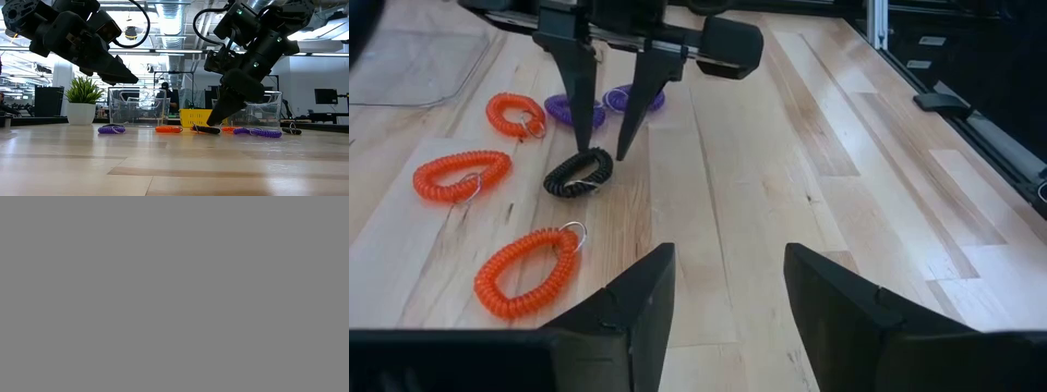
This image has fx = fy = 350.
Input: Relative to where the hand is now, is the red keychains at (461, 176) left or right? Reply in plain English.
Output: left
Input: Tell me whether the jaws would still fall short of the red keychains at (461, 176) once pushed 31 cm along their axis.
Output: no
